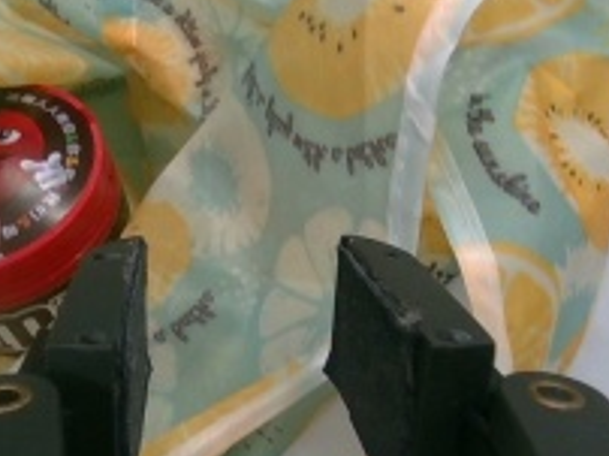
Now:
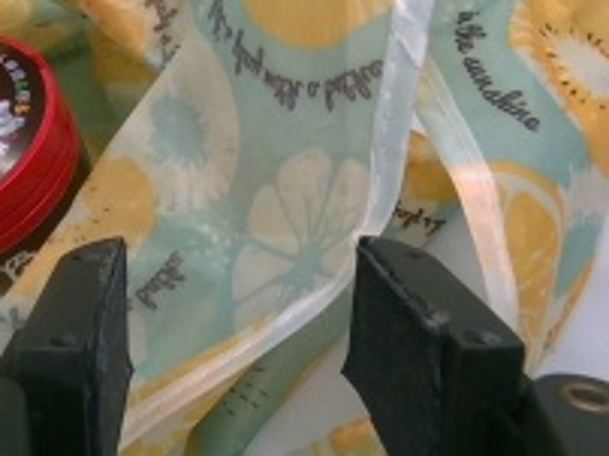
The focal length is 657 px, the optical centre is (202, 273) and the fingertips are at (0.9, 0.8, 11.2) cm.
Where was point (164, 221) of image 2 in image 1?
[198, 263]
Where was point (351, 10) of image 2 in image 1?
[368, 88]
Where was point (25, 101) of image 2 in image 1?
[75, 154]
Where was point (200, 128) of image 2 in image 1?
[233, 181]
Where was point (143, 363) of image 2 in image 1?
[173, 391]
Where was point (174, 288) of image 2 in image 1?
[204, 323]
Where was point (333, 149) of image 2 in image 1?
[354, 209]
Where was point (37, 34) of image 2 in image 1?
[90, 88]
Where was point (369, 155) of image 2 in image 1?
[386, 217]
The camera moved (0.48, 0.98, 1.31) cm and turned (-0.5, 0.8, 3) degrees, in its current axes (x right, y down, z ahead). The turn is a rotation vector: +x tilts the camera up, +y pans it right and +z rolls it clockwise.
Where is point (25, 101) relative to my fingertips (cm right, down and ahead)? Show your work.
In image 1: (75, 154)
Lens distortion: small
With the camera's turn undone = (75, 154) rotated by (0.5, -0.8, -3) degrees = (59, 155)
Shift in y = 155 - 101 = 54 px
Pixels from centre = 155 - 273 = -118 px
Depth = (focal length × move down - pixels from centre × move ahead) / shift = (657 × 0.98 - (-118) × 1.31) / 54 = (643.86 - (-154.58)) / 54 = 798.44 / 54 = 14.8 cm
Right of the camera = (x - centre x) × depth / focal length = (25 - 202) × 14.8 / 657 = -4.0 cm
Down from the camera = (y - centre y) × depth / focal length = (101 - 273) × 14.8 / 657 = -3.9 cm
Offset = (right, down, depth) - fingertips = (-4.0, -3.9, 14.8) - (0.9, 0.8, 11.2) = (-4.9, -4.7, 3.6) cm
Would closing now pinch that exact spot? no
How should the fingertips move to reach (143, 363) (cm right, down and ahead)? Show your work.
In image 1: (173, 391)
Lens distortion: small
With the camera's turn undone = (173, 391) rotated by (0.5, -0.8, -3) degrees = (170, 387)
Shift in x = 170 - 143 = 27 px
Pixels from centre = 170 - 202 = -32 px
Depth = (focal length × move right - pixels from centre × move ahead) / shift = (657 × 0.48 - (-32) × 1.31) / 27 = (315.36 - (-41.92)) / 27 = 357.28 / 27 = 13.2 cm
Right of the camera = (x - centre x) × depth / focal length = (143 - 202) × 13.2 / 657 = -1.2 cm
Down from the camera = (y - centre y) × depth / focal length = (363 - 273) × 13.2 / 657 = 1.8 cm
Offset = (right, down, depth) - fingertips = (-1.2, 1.8, 13.2) - (0.9, 0.8, 11.2) = (-2.1, 1.0, 2.0) cm
Would closing now pinch that exact spot? no
